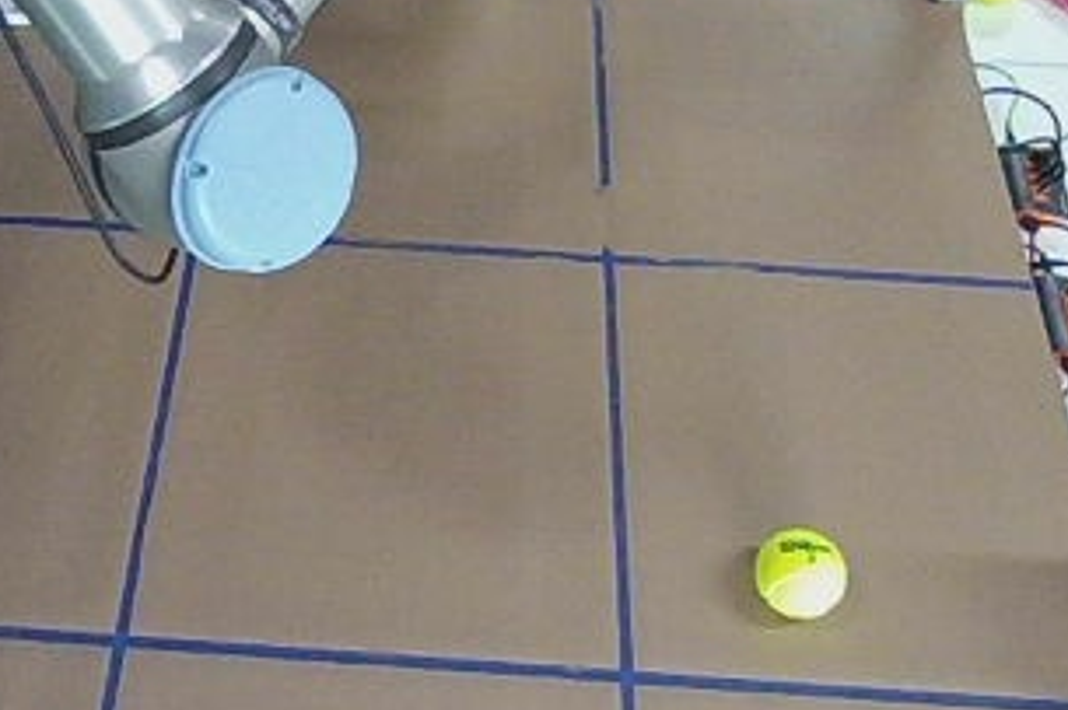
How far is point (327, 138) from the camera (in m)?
0.730
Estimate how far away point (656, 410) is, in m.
1.140
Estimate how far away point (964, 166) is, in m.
1.303
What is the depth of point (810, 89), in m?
1.362
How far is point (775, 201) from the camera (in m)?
1.276
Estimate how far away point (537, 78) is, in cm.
137.1
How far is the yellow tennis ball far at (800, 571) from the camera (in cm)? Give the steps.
Opposite edges: (754, 571), (845, 571)
Physical size ≈ 6.8 cm
Size in the image = 845 - 754 = 91 px
Focal length ≈ 1290 px
Depth = focal length * physical size / size in the image = 1290 * 6.8 / 91 = 96.4 cm
